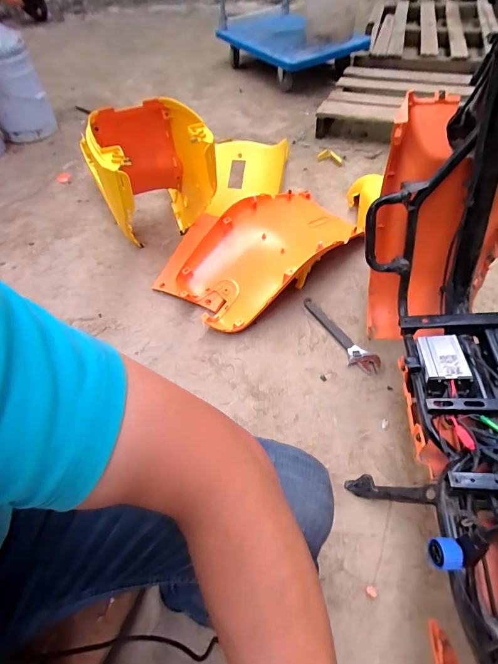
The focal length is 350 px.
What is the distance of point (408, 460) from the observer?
747 millimetres

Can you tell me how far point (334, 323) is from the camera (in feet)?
3.179

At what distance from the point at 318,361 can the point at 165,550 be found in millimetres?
671

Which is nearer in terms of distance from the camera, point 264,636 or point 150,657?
point 264,636

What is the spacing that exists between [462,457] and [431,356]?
0.179 metres

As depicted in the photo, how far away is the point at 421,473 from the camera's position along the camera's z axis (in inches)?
28.68

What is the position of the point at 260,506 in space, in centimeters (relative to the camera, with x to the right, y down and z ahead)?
(0.7, 10.6, 21.3)

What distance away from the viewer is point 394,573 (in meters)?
0.629

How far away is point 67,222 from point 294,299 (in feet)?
3.113

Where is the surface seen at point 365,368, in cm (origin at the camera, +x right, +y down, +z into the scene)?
(29.6, 9.1, 88.7)

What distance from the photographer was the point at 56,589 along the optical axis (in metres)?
0.330

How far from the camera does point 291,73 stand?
6.099 feet

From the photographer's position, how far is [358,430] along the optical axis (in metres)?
0.788

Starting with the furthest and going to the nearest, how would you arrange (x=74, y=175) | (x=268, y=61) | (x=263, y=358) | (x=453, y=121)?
(x=268, y=61), (x=74, y=175), (x=263, y=358), (x=453, y=121)

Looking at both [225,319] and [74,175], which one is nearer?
[225,319]

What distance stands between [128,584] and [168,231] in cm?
114.3

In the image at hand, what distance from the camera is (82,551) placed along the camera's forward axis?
1.072 ft

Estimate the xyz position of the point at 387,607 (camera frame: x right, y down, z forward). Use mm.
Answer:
(237, 471, 598)

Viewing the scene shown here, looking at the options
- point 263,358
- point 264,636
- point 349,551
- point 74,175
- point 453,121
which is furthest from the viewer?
point 74,175

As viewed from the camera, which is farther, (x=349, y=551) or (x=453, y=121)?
(x=349, y=551)

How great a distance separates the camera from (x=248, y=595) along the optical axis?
195 millimetres

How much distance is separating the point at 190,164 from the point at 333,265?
53.7 centimetres

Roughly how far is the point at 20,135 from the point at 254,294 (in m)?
1.699
